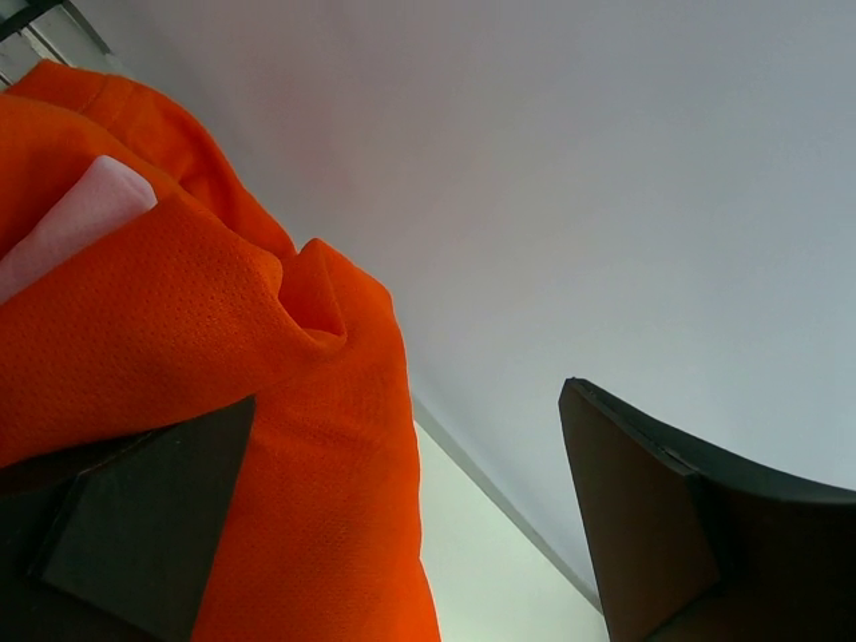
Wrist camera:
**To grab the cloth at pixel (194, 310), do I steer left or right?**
left

